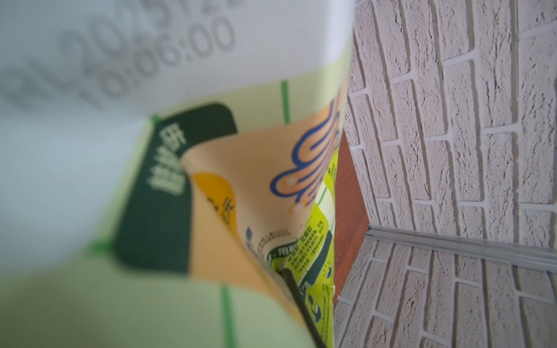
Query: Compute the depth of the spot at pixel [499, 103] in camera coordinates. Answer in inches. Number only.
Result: 14.6
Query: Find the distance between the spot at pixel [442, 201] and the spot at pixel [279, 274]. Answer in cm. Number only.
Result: 61.4
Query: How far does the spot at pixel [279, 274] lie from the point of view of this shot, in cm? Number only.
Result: 8.7
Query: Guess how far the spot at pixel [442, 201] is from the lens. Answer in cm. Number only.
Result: 50.6
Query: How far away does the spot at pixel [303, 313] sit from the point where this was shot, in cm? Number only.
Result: 7.0
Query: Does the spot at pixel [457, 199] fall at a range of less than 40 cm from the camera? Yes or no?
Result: No
